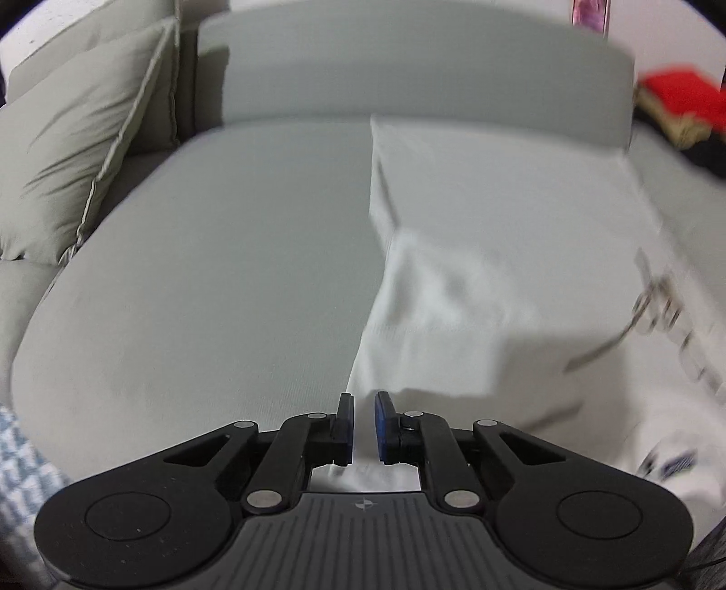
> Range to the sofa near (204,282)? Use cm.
24.9
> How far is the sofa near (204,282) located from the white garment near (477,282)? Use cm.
21.0
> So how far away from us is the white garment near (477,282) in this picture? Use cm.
23.4
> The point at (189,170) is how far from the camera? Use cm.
37.4
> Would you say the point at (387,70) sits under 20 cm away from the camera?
no
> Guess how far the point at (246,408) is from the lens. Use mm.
187
